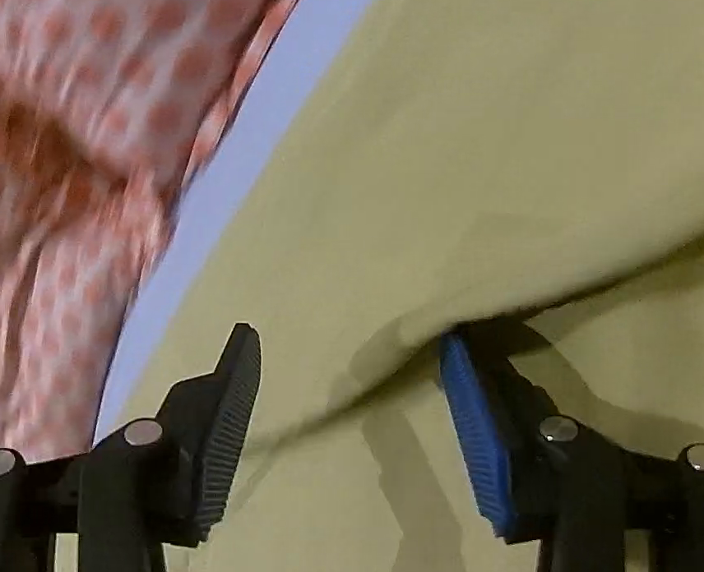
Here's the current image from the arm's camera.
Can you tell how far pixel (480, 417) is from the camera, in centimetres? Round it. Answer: 9 centimetres.
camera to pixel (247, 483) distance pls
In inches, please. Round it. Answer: 8 inches.
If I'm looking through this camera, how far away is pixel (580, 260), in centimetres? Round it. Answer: 10 centimetres.
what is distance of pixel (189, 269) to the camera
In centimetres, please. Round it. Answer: 32 centimetres.
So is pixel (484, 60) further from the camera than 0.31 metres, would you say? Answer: Nope.
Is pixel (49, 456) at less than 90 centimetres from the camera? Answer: Yep.
